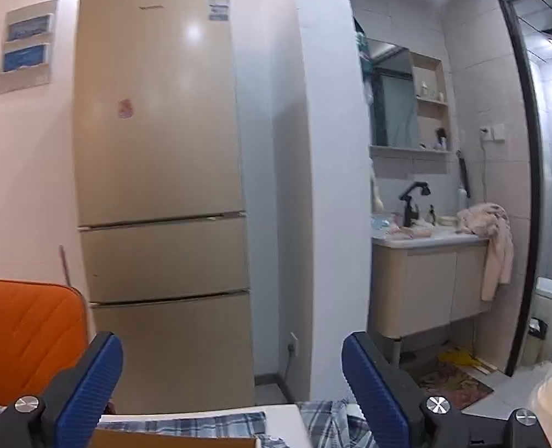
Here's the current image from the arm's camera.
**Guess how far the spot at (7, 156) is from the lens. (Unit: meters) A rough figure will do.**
The spot at (7, 156) appears at a camera distance of 1.20 meters.

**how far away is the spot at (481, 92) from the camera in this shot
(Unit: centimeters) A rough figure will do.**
The camera sees the spot at (481, 92) at a depth of 162 centimeters.

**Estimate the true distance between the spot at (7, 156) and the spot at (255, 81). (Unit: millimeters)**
The estimated distance from the spot at (255, 81) to the spot at (7, 156) is 1255 millimeters.

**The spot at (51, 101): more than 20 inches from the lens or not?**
Yes

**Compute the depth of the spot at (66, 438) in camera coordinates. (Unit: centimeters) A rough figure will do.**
The z-distance from the camera to the spot at (66, 438) is 6 centimeters.

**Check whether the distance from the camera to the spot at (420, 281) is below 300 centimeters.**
Yes

